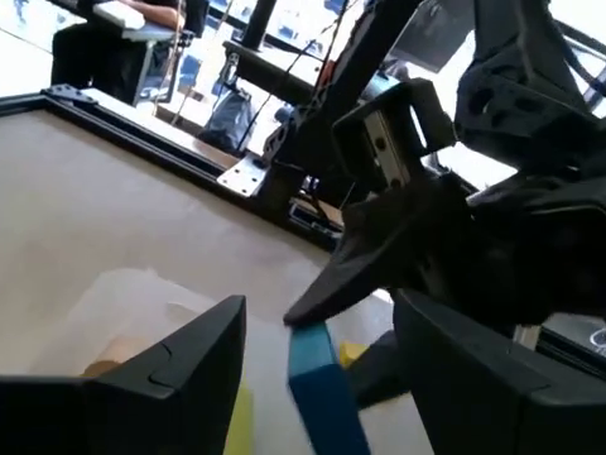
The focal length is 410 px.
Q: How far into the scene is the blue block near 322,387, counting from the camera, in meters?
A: About 0.111 meters from the camera.
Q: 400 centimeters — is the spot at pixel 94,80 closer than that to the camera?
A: yes
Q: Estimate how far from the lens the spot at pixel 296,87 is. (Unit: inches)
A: It's 35.5 inches away.
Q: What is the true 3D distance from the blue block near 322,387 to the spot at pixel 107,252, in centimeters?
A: About 33.8 centimeters.
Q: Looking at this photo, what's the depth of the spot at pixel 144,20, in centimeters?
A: 189.3 centimeters.
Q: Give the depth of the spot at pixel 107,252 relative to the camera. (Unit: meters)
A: That's 0.385 meters.
